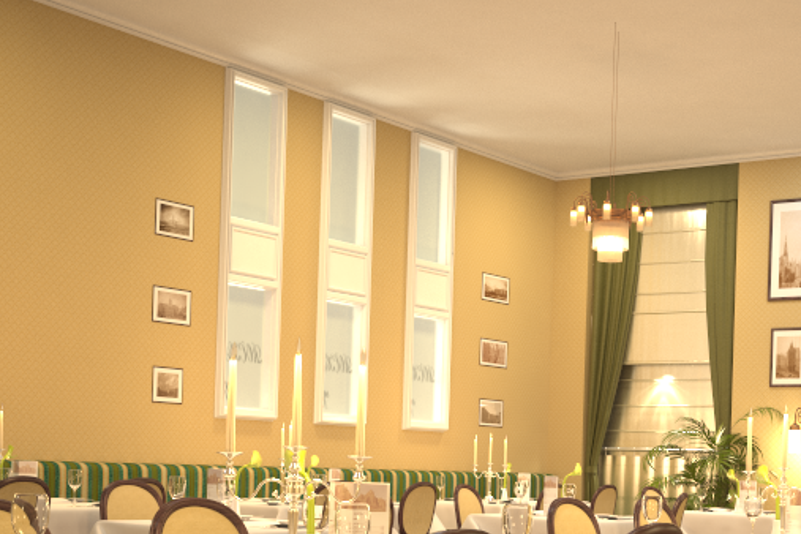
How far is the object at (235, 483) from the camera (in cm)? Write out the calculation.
Edges: (257, 450), (234, 509)
Real span ≈ 32.3 cm
Apparent span = √((257 − 234)² + (509 − 450)²) = 63 px
Focal length ≈ 1400 px
Depth = focal length × real span ÷ apparent span = 1400 × 32.3 ÷ 63 = 717.8 cm
